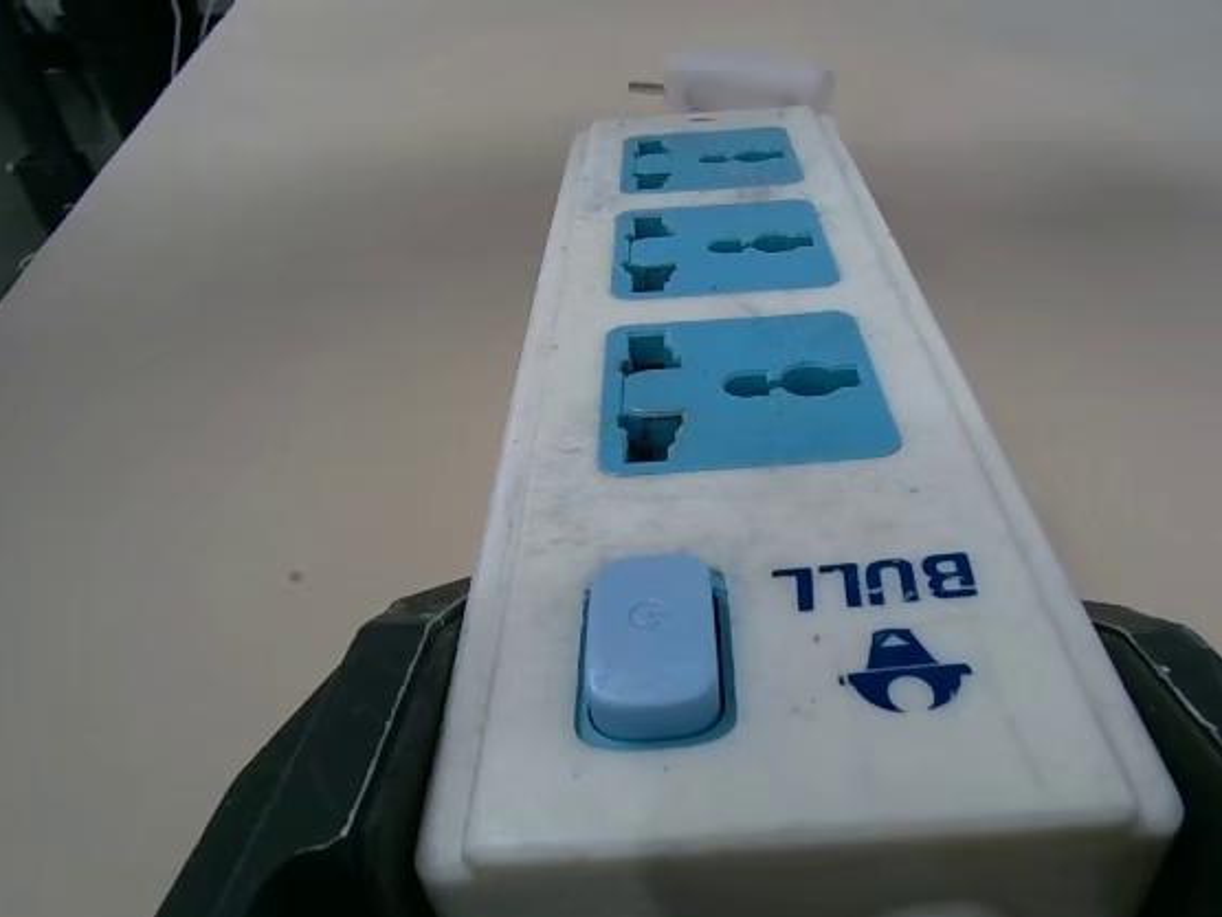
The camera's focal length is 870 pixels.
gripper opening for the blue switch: 0.010 metres
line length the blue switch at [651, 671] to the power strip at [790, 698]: 0.011 metres
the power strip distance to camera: 0.066 metres
